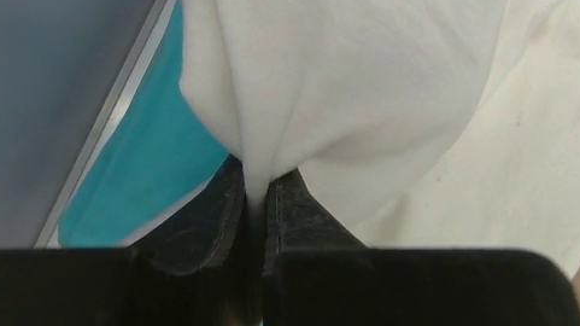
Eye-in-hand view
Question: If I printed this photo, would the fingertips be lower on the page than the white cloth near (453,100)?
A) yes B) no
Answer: A)

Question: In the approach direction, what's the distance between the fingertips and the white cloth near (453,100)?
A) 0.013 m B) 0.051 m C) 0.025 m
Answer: B)

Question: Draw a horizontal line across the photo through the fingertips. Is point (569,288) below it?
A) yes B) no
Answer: A)

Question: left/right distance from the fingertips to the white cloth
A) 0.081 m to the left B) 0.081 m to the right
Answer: B)

